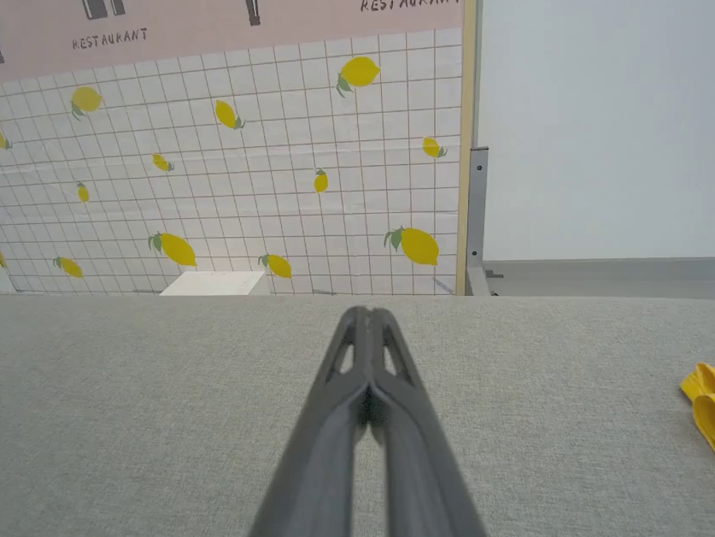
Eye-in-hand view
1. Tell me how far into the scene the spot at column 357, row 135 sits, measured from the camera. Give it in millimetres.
846 mm
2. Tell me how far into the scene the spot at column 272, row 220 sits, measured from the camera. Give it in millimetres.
960 mm
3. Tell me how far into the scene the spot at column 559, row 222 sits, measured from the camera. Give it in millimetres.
1029 mm
